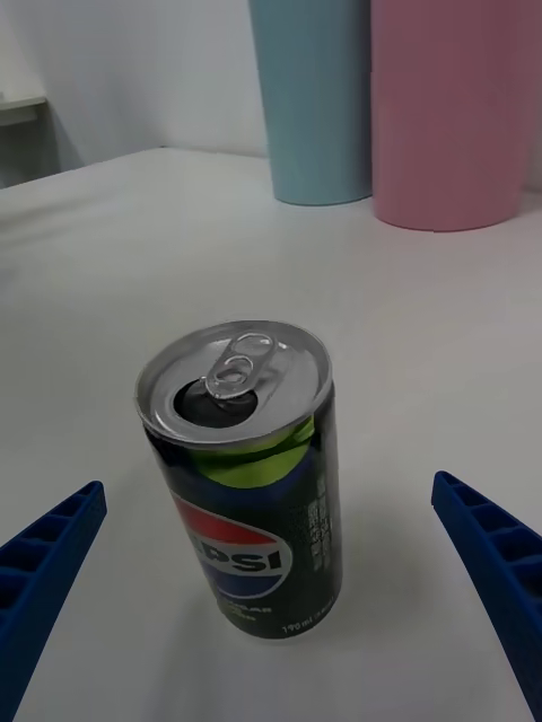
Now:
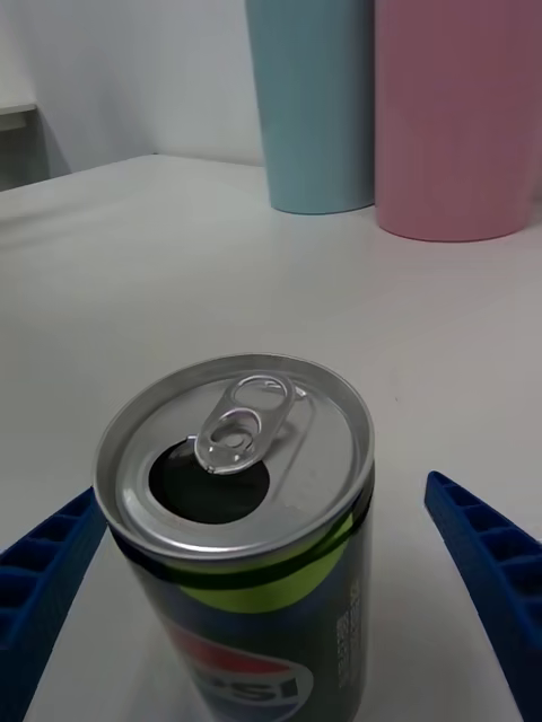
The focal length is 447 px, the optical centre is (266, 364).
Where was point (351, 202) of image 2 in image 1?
[350, 194]
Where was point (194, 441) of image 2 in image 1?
[205, 380]
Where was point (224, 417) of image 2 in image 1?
[226, 363]
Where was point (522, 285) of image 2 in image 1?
[504, 271]
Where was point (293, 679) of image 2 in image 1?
[277, 552]
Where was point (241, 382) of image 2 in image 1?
[239, 339]
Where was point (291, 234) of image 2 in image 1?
[293, 224]
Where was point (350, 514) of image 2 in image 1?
[311, 420]
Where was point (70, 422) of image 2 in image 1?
[94, 393]
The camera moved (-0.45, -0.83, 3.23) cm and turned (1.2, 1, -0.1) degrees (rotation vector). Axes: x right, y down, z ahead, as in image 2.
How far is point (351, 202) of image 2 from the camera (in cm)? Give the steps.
In image 1: (350, 194)
Lens distortion: small
With the camera's turn undone = (350, 194) rotated by (-1.2, -1, 0.1) degrees = (342, 205)
Disparity in x = 342 - 351 = -9 px, too small to triangulate
Depth by eye: about 50.9 cm
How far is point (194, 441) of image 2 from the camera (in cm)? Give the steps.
In image 1: (205, 380)
Lens distortion: small
With the camera's turn undone = (205, 380) rotated by (-1.2, -1, 0.1) degrees = (197, 389)
Disparity in y = 389 - 441 = -52 px
Pixels from centre = 389 - 364 = 25 px
Depth = (focal length * move down - pixels from centre * move ahead) / disparity = (447 * (-0.83) - 25 * 3.23) / (-52) = (-371.01 - 80.75) / (-52) = -451.76 / (-52) = 8.7 cm
